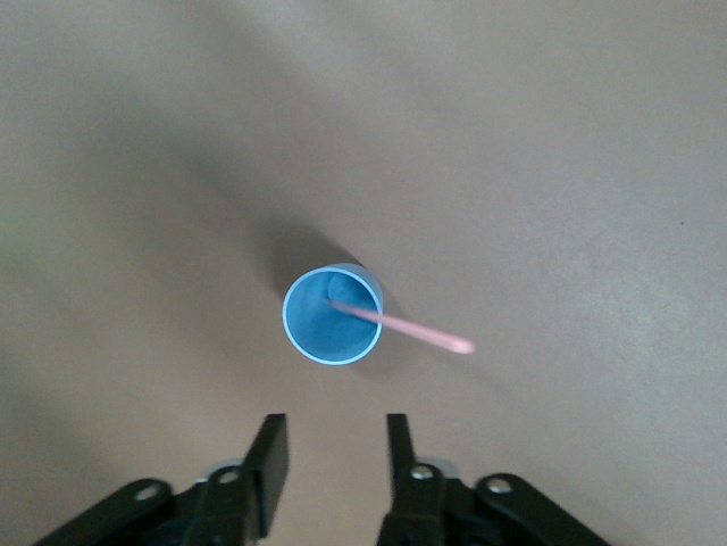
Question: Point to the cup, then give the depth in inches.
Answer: (x=331, y=317), 16.5 in

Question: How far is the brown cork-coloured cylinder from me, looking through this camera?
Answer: I can't spot any brown cork-coloured cylinder.

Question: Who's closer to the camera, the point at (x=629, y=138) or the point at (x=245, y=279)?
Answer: The point at (x=629, y=138).

